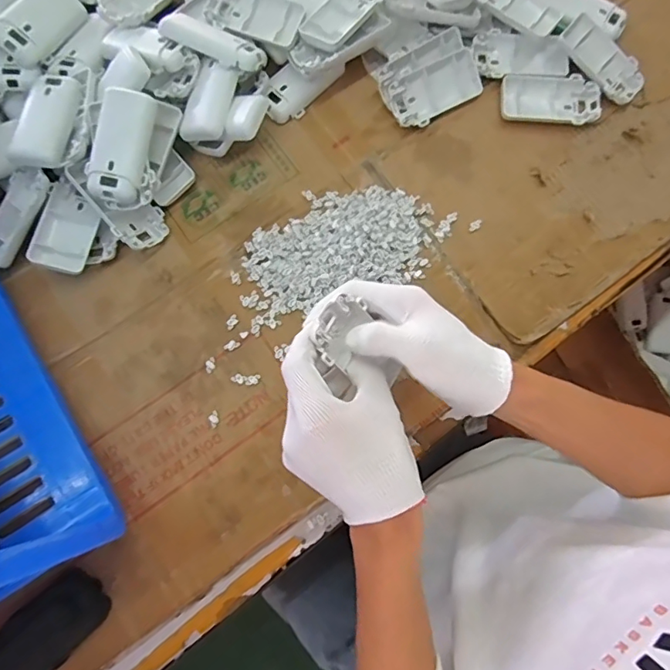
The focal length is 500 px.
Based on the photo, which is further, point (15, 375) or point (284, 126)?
point (284, 126)

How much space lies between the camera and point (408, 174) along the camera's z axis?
48.0 centimetres

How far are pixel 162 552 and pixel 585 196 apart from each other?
1.647 feet

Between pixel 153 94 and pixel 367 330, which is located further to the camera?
pixel 153 94

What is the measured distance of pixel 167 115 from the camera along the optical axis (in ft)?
1.472

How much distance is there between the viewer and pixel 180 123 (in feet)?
1.475

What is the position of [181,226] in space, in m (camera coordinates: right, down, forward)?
(-0.145, -0.102, 0.470)

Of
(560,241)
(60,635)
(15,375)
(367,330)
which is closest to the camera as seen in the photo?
(367,330)

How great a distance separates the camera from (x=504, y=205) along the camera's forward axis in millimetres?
476

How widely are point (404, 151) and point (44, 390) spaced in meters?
0.392

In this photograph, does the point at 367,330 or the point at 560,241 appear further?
the point at 560,241

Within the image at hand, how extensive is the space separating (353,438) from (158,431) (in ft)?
0.670

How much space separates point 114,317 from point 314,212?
0.683 feet

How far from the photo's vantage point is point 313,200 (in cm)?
47.6

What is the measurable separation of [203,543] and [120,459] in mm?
102

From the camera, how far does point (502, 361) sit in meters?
0.338

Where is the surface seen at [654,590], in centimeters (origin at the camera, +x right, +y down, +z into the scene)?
(17.7, 14.2, 27.5)

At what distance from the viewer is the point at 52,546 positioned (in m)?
0.305

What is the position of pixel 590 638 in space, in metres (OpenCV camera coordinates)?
(0.143, 0.170, 0.279)

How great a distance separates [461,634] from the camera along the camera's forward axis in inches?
14.37

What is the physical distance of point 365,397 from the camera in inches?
13.21

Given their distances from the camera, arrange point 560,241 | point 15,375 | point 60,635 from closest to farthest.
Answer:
point 60,635
point 15,375
point 560,241

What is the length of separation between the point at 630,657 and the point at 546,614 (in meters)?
0.072
